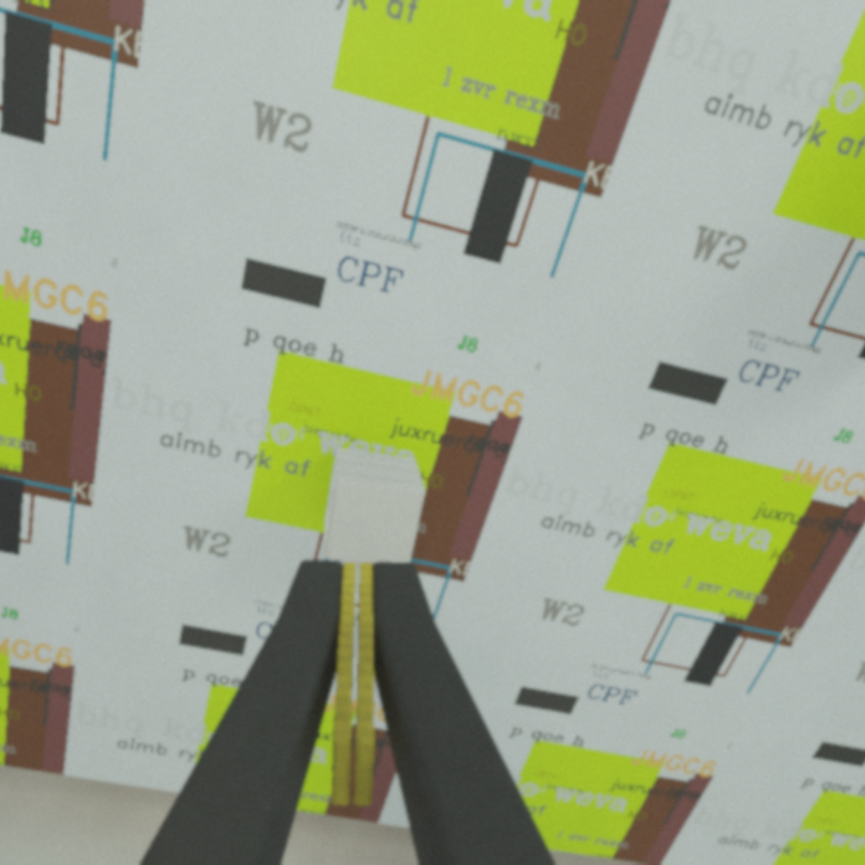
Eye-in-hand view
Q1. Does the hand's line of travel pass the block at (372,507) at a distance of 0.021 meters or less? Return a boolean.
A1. False

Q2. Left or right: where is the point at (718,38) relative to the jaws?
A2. My answer: right.

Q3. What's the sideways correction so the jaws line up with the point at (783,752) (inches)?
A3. 10.4 inches right to line up with the point at (783,752).

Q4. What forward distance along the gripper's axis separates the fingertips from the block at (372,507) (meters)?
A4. I'd say 0.121 meters.

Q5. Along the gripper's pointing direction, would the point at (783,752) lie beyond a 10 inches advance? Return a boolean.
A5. False

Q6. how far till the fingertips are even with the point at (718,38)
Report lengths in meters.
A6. It's 0.170 meters.

